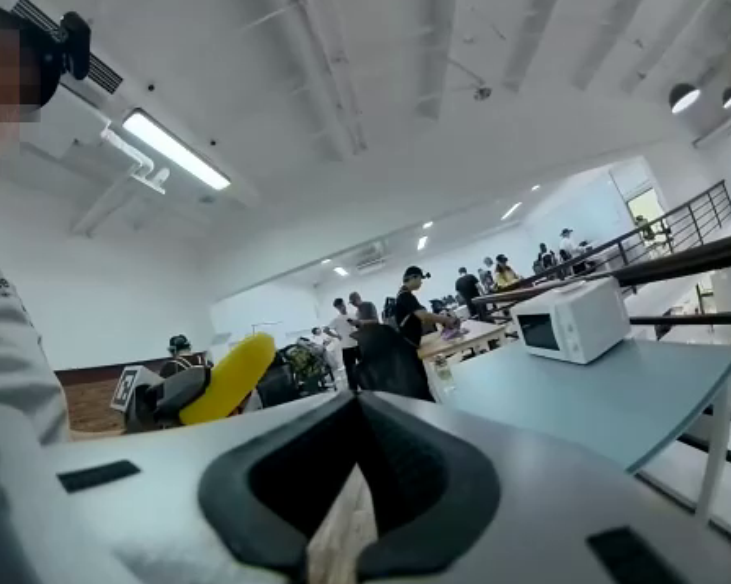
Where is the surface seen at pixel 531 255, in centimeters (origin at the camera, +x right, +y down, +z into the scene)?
(411.6, -83.7, 541.2)

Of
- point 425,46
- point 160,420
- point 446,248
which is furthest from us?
point 446,248

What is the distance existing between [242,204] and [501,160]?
3672 millimetres

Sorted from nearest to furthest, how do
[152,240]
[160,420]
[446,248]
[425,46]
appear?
[160,420] → [425,46] → [152,240] → [446,248]

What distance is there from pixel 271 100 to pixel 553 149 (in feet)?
12.325

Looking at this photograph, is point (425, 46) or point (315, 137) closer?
point (425, 46)

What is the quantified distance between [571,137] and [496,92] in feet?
4.460

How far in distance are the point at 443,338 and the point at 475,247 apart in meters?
3.860

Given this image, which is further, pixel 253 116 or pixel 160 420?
pixel 253 116

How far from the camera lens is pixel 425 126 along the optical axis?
9.537 feet

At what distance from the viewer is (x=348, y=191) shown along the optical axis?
299.9cm

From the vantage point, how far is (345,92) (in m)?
1.988

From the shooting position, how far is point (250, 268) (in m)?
3.151

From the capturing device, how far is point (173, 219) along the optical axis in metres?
2.682

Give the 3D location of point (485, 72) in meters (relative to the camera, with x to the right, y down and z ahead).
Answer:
(1.624, -2.866, 2.338)

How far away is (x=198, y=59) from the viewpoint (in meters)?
1.205

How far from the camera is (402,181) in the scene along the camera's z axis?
291.4 centimetres

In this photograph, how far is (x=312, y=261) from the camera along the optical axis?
9.952ft

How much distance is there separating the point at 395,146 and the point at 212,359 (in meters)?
3.794

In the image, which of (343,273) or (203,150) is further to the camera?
(343,273)

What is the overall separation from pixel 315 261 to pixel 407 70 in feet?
8.317

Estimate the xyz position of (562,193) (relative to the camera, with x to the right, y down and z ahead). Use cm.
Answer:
(496.2, -235.8, 491.6)

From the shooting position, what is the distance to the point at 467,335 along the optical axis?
225.5 centimetres
